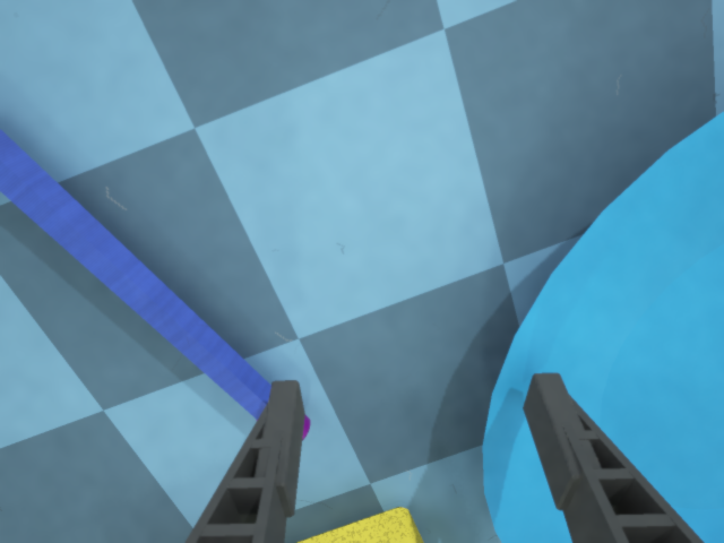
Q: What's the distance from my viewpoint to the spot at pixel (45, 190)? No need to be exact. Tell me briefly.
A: Looks like 97 millimetres.
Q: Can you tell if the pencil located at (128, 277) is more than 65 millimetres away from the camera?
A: yes
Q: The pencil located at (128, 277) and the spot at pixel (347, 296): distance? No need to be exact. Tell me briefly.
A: Approximately 53 millimetres.
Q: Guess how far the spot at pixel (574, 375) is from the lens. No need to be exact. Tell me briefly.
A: That's 126 millimetres.
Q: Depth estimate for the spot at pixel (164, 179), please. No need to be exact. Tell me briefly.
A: It's 106 millimetres away.
